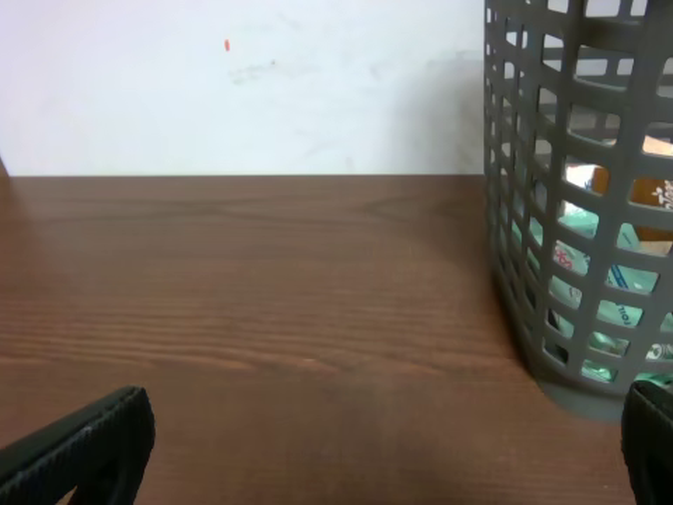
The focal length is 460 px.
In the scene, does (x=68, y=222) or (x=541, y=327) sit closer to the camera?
(x=541, y=327)

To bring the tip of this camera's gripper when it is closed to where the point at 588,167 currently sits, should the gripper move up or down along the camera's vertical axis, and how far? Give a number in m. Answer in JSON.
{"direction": "up", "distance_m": 0.073}

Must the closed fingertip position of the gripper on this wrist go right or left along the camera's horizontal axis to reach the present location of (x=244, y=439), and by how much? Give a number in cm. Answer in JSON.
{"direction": "left", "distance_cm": 6.2}

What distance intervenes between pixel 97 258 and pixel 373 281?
0.284 metres

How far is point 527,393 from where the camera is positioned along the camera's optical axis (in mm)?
296

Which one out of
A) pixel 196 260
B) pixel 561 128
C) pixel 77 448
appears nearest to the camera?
pixel 77 448

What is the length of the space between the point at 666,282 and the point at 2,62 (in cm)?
74.6

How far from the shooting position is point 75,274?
456mm

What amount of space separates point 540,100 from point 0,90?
682 millimetres

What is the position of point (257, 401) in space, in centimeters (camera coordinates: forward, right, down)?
(30.9, -5.2, 10.0)

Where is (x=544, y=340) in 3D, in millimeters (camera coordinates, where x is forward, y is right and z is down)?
(265, 126, 53)

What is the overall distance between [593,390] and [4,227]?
617mm

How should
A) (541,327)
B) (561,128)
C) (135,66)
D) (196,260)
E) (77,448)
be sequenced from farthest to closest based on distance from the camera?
(135,66)
(196,260)
(541,327)
(561,128)
(77,448)

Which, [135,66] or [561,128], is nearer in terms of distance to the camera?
[561,128]

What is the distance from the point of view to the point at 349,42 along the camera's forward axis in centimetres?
54.0

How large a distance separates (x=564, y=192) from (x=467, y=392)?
155 millimetres

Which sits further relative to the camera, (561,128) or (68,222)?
(68,222)

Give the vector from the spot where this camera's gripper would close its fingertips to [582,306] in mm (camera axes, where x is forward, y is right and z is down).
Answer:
(130, 121, -6)

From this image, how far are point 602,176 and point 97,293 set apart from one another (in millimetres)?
414

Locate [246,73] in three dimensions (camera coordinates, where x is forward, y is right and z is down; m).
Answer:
(0.573, -0.111, -0.222)

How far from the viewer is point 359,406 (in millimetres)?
299

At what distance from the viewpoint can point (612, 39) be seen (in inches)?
6.20

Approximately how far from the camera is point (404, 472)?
257mm

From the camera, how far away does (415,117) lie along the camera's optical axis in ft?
1.888

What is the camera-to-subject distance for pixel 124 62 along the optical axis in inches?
22.98

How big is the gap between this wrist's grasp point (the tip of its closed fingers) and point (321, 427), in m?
0.207

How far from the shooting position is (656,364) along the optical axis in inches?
8.97
